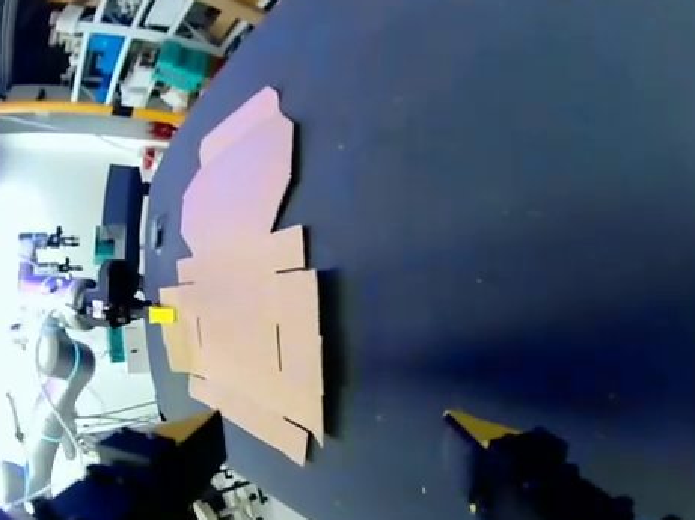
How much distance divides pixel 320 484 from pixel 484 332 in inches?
8.22

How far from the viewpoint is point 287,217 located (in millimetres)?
287

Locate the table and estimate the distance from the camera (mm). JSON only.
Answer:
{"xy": [548, 137], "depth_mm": 137}

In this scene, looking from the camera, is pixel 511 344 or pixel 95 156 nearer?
pixel 511 344

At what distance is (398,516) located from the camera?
0.176 meters

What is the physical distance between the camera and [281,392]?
270 mm

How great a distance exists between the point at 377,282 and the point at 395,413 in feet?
0.294

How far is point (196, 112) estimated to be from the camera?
543 mm

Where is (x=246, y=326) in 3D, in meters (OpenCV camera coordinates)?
(-0.106, 0.069, 0.315)

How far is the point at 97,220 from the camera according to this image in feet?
8.135

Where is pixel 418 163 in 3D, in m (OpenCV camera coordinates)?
(0.046, -0.063, 0.195)

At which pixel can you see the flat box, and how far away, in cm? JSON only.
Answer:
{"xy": [246, 300], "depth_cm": 31.8}

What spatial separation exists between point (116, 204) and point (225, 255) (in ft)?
4.256

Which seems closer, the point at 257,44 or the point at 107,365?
the point at 257,44

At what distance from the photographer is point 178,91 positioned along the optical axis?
8.269 feet

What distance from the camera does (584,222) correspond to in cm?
12.4

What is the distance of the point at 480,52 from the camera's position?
0.162m

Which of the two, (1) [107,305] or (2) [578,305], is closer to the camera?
(2) [578,305]

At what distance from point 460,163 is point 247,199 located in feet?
0.783
